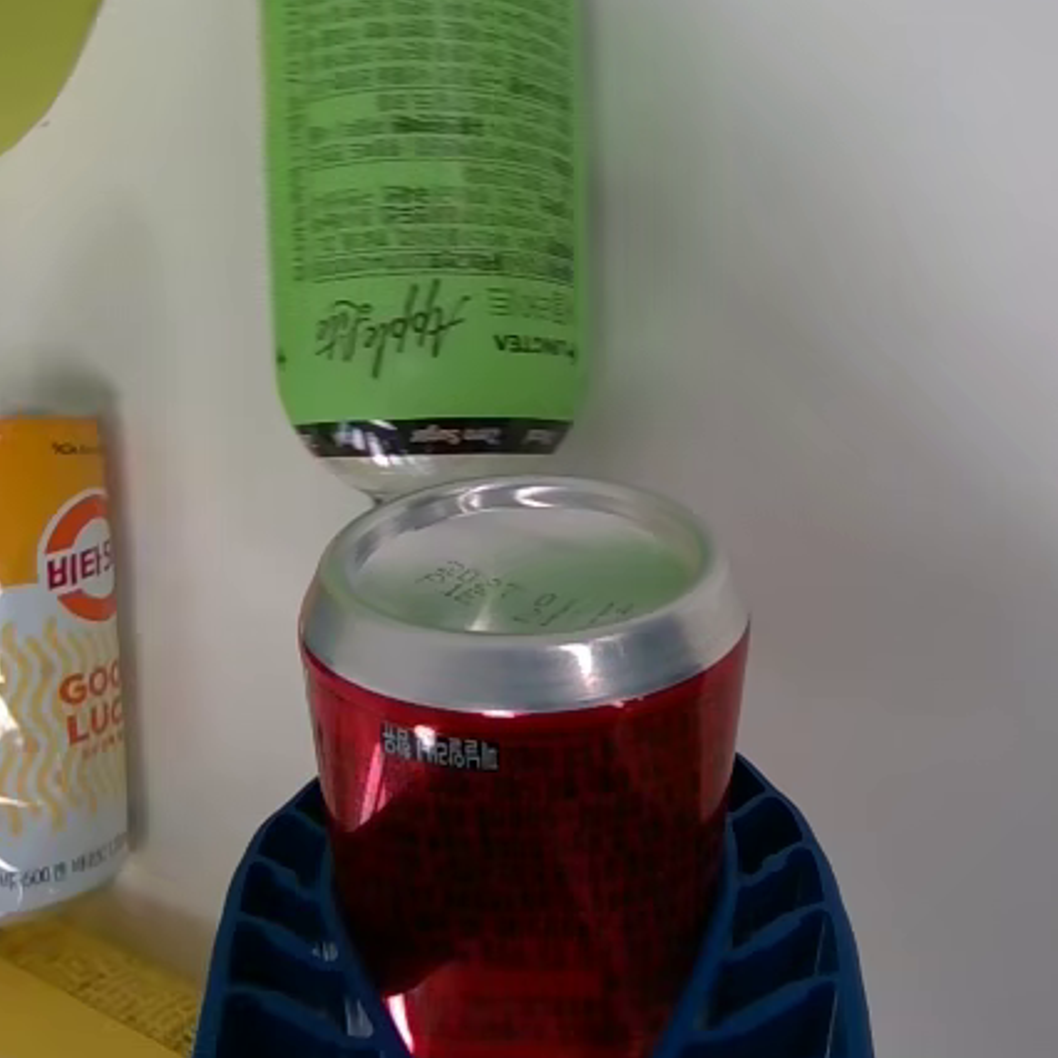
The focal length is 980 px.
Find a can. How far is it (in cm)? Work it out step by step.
Position in the image: (31, 704)
Edges: (32, 415), (32, 912)
Apparent span = 912 - 415 = 497 px
Real span: about 12.8 cm
Distance = focal length * real span / apparent span = 980 * 12.8 / 497 = 25.2 cm
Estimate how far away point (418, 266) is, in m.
0.165
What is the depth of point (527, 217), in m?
0.172
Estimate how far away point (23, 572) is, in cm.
24.6
